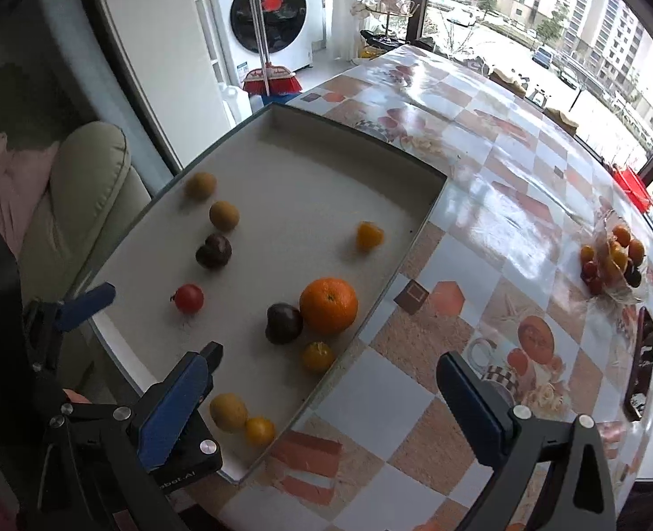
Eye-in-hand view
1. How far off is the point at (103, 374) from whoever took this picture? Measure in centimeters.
17.2 cm, roughly.
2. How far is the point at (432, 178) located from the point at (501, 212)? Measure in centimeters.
Best guess: 9.6 cm.
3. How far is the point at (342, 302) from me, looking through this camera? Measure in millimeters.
170 mm or so.
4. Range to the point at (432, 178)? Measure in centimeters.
Somewhere near 22.6 cm.
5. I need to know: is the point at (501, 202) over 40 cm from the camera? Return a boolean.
False
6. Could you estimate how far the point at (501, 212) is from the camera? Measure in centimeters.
I'd say 24.6 cm.
